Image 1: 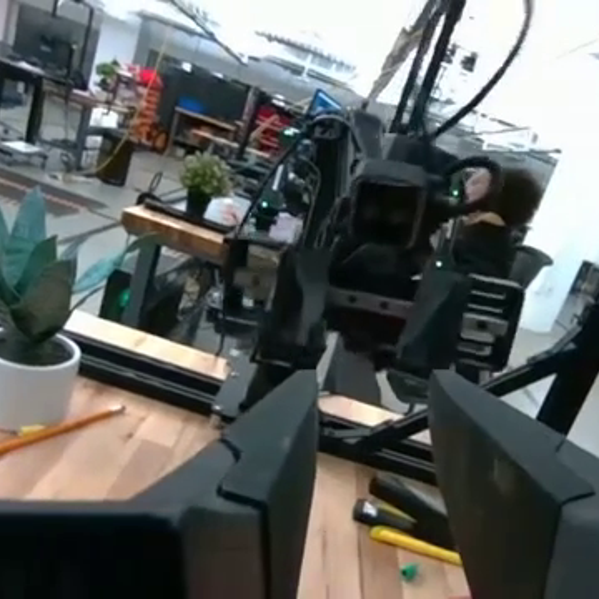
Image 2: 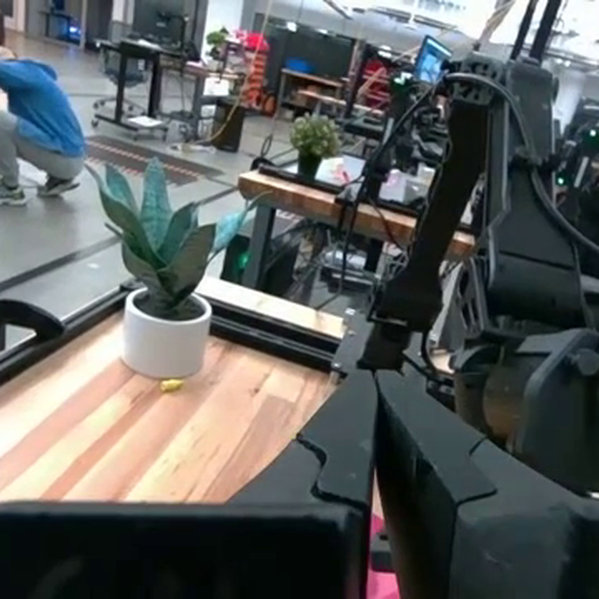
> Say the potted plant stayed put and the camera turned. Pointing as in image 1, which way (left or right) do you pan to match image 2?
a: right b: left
b
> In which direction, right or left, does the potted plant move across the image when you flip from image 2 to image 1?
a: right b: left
b
